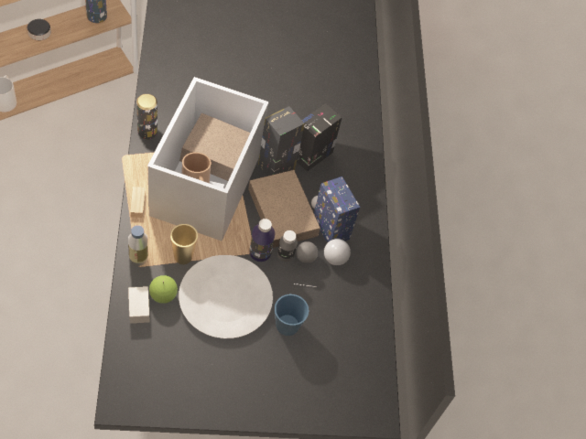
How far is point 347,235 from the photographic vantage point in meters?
2.38

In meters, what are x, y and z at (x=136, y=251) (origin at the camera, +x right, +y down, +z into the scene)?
(-0.376, 0.078, 2.232)

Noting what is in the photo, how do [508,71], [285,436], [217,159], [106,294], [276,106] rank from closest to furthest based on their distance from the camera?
[285,436]
[217,159]
[276,106]
[106,294]
[508,71]

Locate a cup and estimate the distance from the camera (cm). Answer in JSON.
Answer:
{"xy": [290, 314], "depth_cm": 225.9}

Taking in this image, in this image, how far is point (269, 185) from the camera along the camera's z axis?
7.929 ft

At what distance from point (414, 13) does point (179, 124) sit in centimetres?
69.5

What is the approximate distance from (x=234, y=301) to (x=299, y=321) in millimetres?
167

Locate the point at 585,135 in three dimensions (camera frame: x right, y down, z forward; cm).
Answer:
(124.4, -35.6, 393.8)

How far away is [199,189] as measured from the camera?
2.20 m

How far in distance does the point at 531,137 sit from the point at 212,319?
213.3 cm

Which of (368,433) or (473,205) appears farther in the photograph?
(473,205)

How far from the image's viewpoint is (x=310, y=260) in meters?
2.32

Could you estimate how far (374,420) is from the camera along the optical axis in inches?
84.56

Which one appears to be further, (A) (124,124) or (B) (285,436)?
(A) (124,124)

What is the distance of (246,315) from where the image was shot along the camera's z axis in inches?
88.41

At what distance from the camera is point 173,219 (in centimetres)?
234.8

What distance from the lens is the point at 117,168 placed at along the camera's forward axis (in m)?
3.56

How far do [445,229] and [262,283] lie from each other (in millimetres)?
1470
